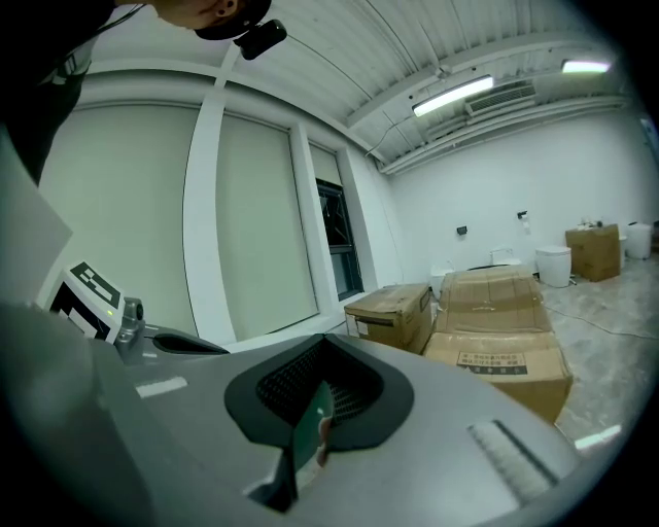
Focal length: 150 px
(1) For the point at (365, 270) and the point at (375, 187), which is farther from the camera?
Solution: the point at (375, 187)
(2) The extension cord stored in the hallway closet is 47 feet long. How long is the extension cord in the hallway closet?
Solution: The extension cord is 47 feet long.
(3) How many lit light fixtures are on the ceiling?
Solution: There are two lit light fixtures on the ceiling.
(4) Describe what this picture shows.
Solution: A fisheye view of a white-walled room with cardboard boxes on the floor, tall pale panels along one wall, a grey surface with a black vented piece in the foreground, and part of a person at the top left.
(5) Is the point at (428, 211) in front of the point at (372, 238), as seen from the camera? Write 1 for yes and 0 for no.
Solution: 0
(6) i need the depth for the small cardboard box located at (393, 310)
Solution: about 0.84 meters
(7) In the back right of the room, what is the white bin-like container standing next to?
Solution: A brown cardboard box
